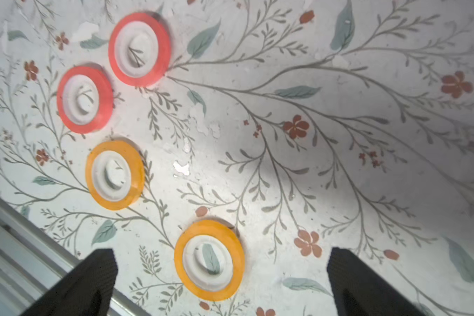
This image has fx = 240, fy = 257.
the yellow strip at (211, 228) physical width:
5.5 cm
